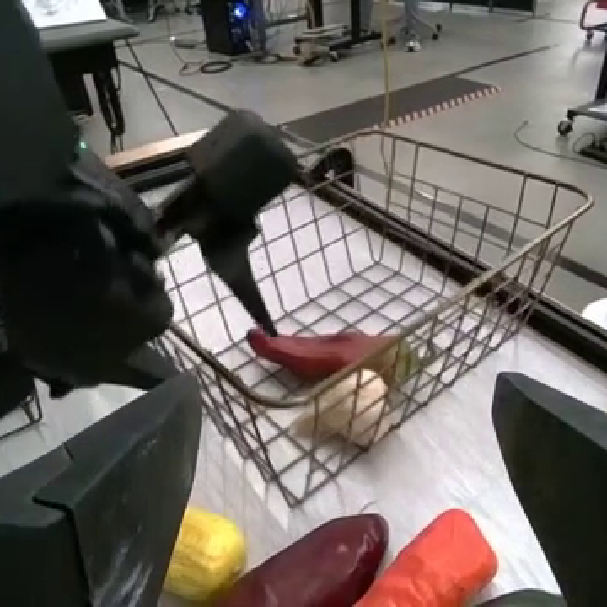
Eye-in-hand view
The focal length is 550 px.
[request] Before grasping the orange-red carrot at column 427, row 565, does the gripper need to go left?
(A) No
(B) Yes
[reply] A
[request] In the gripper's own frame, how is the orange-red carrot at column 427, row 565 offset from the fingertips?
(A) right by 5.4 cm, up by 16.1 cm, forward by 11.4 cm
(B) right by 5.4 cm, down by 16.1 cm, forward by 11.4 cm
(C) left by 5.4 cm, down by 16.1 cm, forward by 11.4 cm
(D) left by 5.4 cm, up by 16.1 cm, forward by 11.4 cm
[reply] B
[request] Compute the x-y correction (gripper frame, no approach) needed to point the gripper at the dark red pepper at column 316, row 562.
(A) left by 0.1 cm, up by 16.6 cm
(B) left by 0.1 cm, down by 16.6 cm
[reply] B
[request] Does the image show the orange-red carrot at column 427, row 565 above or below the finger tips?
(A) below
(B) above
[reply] A
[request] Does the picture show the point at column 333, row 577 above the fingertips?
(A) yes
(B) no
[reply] B
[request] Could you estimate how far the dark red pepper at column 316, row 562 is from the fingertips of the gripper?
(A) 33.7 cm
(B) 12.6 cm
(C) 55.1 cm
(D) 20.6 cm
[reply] D
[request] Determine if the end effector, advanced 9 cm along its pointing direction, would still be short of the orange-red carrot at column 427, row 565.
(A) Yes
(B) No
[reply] A
